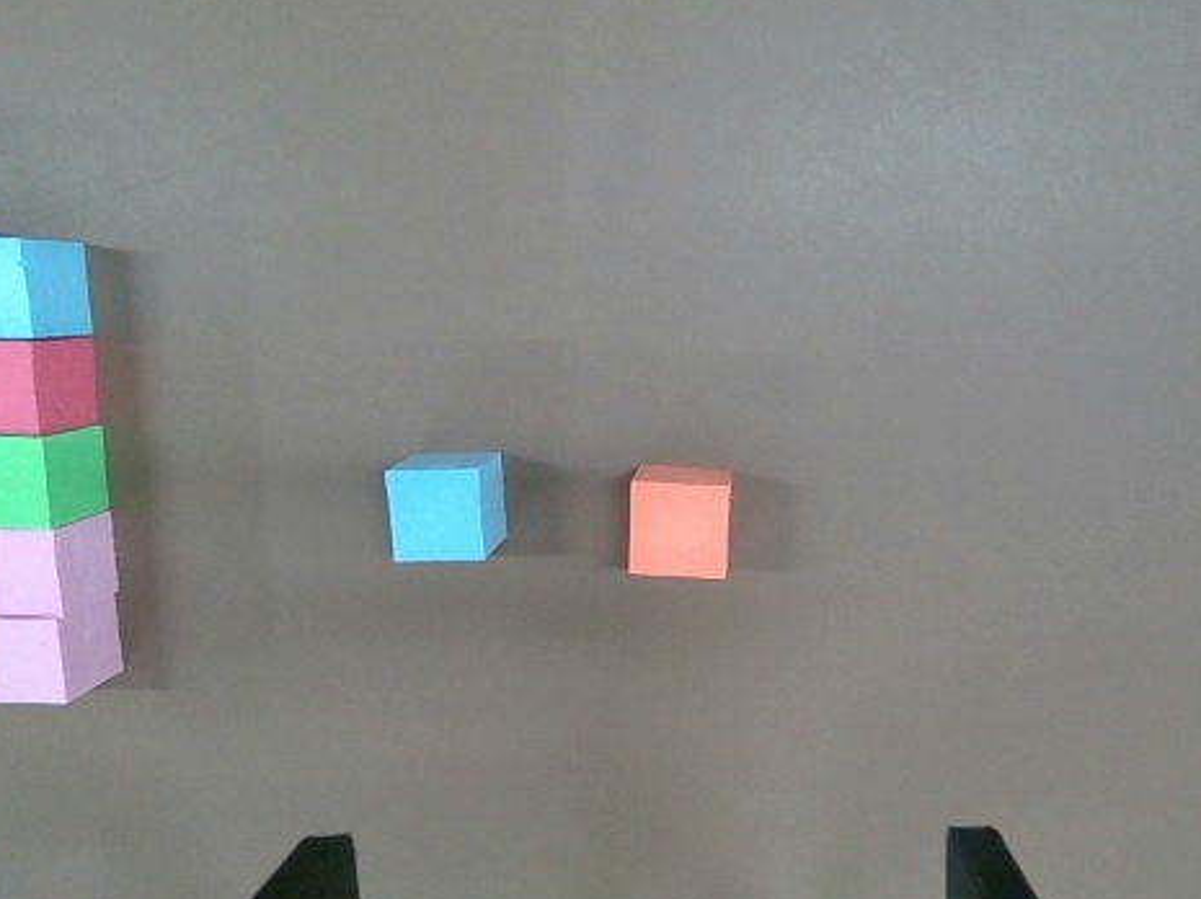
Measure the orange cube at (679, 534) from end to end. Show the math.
Physical size ~ 6.6 cm
Endpoints: (678, 574), (682, 468)
Size in pixels = sqrt((682 - 678)**2 + (574 - 468)**2) = 106 px
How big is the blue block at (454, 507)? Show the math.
Physical size ~ 7.1 cm
Endpoints: (392, 510), (505, 505)
Size in pixels = sqrt((505 - 392)**2 + (510 - 505)**2) = 113 px
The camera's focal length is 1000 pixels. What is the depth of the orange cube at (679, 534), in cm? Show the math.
Depth = focal length * physical size / size in pixels = 1000 * 6.6 / 106 = 62.3 cm
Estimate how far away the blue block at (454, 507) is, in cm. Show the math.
Depth = focal length * physical size / size in pixels = 1000 * 7.1 / 113 = 62.8 cm
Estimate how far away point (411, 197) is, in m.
0.642
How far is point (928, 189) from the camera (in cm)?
63.1
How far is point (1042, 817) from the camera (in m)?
0.716
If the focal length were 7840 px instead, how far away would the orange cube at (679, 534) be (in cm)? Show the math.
Depth = focal length * physical size / size in pixels = 7840 * 6.6 / 106 = 488.2 cm
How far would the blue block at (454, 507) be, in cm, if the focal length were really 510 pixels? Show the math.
Depth = focal length * physical size / size in pixels = 510 * 7.1 / 113 = 32.0 cm
